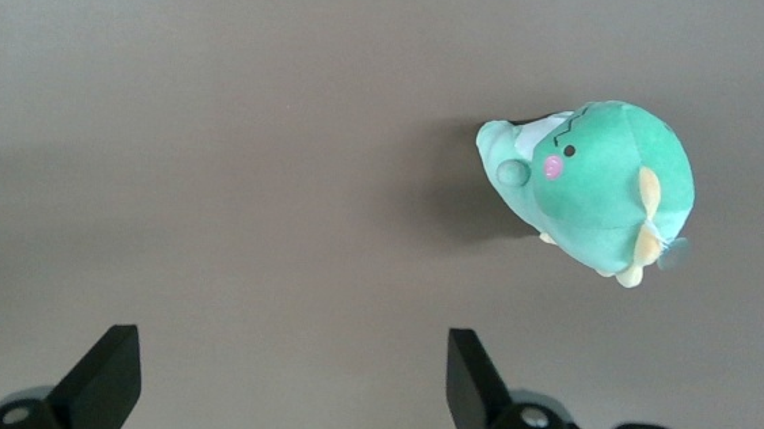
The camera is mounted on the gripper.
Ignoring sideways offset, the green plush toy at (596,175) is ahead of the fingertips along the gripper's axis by 18.9 cm.
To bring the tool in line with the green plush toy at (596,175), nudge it right.
